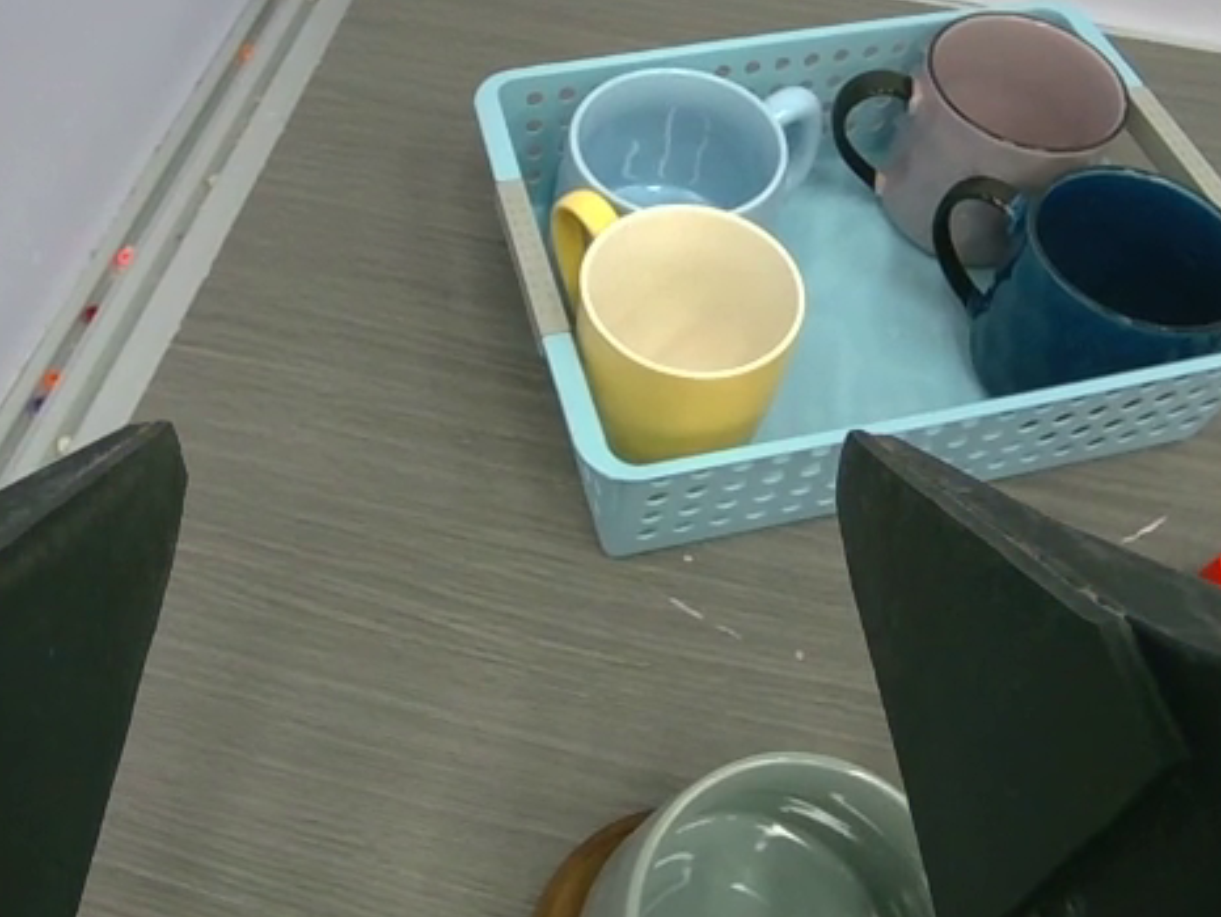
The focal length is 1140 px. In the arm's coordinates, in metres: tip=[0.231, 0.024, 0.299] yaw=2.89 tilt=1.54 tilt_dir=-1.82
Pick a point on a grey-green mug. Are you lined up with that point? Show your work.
Grey-green mug: at (776, 855)
Going straight down, the gripper lands at: (497, 910)
Gap right in the picture ≈ 0.085 m
Gap up in the picture ≈ 0.006 m
Picture right, in the arm's axes = (cos(yaw), sin(yaw)) = (cos(2.89), sin(2.89)) = (-0.969, 0.249)
Picture up, in the arm's axes = (-sin(yaw), cos(yaw)) = (-0.249, -0.969)
Move = gap right × picture right + gap up × picture up = 0.085 × (-0.969, 0.249) + 0.006 × (-0.249, -0.969) = (-0.084, 0.015) m
Target = tip + move = (0.231, 0.024) + (-0.084, 0.015) = (0.147, 0.039) m
Distance to move = √((-0.084)² + 0.015²) = 0.085 m
Lined up (within 0.02 m)? 0.085 ≥ 0.02, so no
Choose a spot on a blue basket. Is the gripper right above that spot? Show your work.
Blue basket: at (876, 365)
Going straight down, the gripper lands at: (497, 910)
Gap right in the picture ≈ 0.167 m
Gap up in the picture ≈ 0.219 m
Picture right, in the arm's axes = (cos(yaw), sin(yaw)) = (cos(2.89), sin(2.89)) = (-0.969, 0.249)
Picture up, in the arm's axes = (-sin(yaw), cos(yaw)) = (-0.249, -0.969)
Move = gap right × picture right + gap up × picture up = 0.167 × (-0.969, 0.249) + 0.219 × (-0.249, -0.969) = (-0.216, -0.171) m
Target = tip + move = (0.231, 0.024) + (-0.216, -0.171) = (0.015, -0.147) m
Distance to move = √((-0.216)² + (-0.171)²) = 0.275 m
Lined up (within 0.02 m)? 0.275 ≥ 0.02, so no
